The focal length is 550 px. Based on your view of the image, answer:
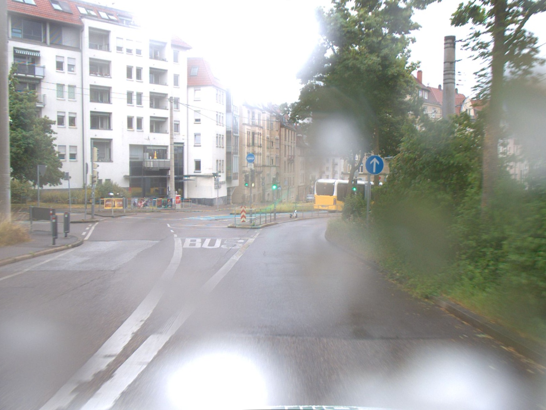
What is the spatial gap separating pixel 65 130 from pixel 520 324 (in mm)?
59384

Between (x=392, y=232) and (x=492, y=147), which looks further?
(x=392, y=232)

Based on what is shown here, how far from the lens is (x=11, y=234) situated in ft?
59.8

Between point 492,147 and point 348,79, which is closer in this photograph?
point 492,147

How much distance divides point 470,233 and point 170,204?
145ft

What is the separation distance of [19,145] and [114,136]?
71.0 ft

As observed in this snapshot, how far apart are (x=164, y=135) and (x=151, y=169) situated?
15.3ft

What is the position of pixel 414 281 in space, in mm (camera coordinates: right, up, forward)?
(2543, -1294, 9821)

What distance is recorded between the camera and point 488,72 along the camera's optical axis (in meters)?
8.81

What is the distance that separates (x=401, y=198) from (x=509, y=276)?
18.2 feet

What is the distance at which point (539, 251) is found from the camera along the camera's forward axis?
19.6ft

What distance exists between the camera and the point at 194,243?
66.1 ft

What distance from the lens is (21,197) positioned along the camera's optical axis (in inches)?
2092

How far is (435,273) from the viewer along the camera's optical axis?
9566 mm

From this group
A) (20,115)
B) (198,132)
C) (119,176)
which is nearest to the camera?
(20,115)

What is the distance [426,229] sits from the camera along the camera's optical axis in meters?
11.8

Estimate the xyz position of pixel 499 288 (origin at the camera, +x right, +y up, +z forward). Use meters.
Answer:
(3.41, -1.20, 8.24)

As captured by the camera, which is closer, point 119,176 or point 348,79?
point 348,79

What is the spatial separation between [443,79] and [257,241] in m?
8.89

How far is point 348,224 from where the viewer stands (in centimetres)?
2124

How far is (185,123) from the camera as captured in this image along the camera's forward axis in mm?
70796

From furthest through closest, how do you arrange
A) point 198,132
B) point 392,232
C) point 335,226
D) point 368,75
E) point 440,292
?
point 198,132
point 335,226
point 368,75
point 392,232
point 440,292

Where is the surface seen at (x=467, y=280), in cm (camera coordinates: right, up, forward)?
(306, -113, 860)
